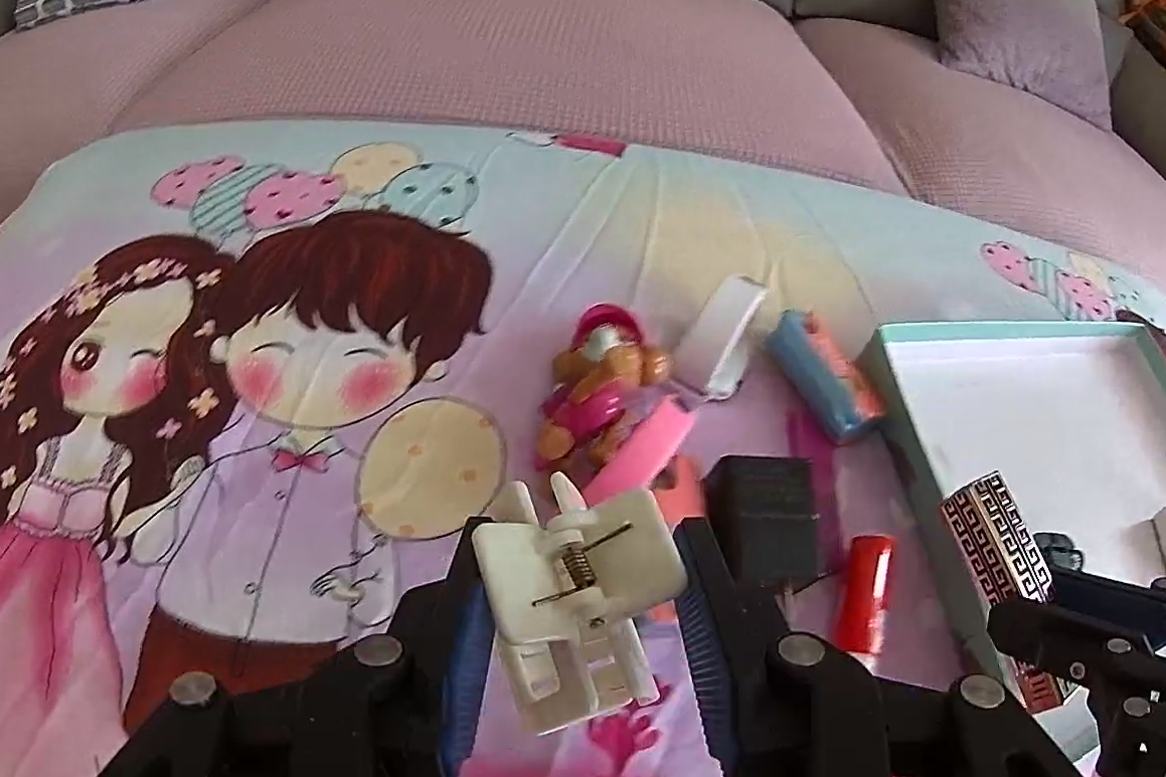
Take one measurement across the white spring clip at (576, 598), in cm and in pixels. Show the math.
Physical span ≈ 3.4 cm
Edges: (497, 621), (684, 568)
Apparent span = √((684 − 497)² + (621 − 568)²) = 194 px
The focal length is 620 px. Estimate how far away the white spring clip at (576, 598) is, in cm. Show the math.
Depth = focal length × physical span / apparent span = 620 × 3.4 / 194 = 10.9 cm
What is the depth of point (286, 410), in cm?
25.2
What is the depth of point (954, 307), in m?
0.34
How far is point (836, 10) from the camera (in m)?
0.80
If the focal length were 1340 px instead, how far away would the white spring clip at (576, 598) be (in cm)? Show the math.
Depth = focal length × physical span / apparent span = 1340 × 3.4 / 194 = 23.5 cm
